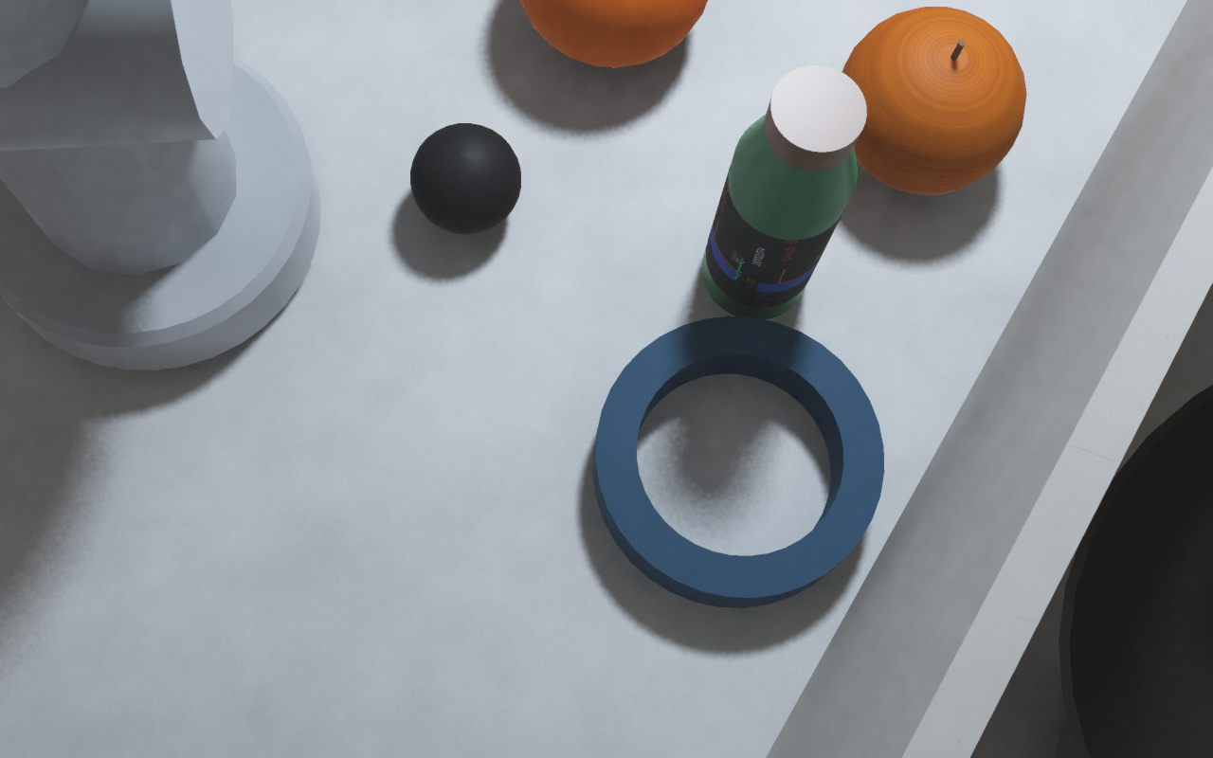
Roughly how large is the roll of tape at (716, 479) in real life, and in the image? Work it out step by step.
Real size ~ 10.8 cm
Edges: (633, 563), (838, 358)
Size in the image = sqrt((838 - 633)**2 + (563 - 358)**2) = 290 px
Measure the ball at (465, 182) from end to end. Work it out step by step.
Real size ~ 4.1 cm
Edges: (465, 123), (465, 234)
Size in the image = 234 - 123 = 111 px
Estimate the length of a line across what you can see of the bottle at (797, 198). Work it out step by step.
Real size ~ 4.1 cm
Edges: (731, 165), (839, 219)
Size in the image = sqrt((839 - 731)**2 + (219 - 165)**2) = 121 px
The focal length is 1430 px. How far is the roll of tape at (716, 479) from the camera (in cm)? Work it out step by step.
Depth = focal length * real size / size in the image = 1430 * 10.8 / 290 = 53.3 cm
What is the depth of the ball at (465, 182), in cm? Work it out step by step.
Depth = focal length * real size / size in the image = 1430 * 4.1 / 111 = 52.8 cm
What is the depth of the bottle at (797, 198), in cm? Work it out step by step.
Depth = focal length * real size / size in the image = 1430 * 4.1 / 121 = 48.5 cm
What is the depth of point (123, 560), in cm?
52.1
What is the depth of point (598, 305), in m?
0.560
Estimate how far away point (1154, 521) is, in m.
0.429
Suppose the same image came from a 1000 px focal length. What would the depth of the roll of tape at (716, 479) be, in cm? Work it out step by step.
Depth = focal length * real size / size in the image = 1000 * 10.8 / 290 = 37.2 cm
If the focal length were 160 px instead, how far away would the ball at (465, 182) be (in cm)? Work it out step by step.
Depth = focal length * real size / size in the image = 160 * 4.1 / 111 = 5.9 cm
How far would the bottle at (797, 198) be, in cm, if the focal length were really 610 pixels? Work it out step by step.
Depth = focal length * real size / size in the image = 610 * 4.1 / 121 = 20.7 cm
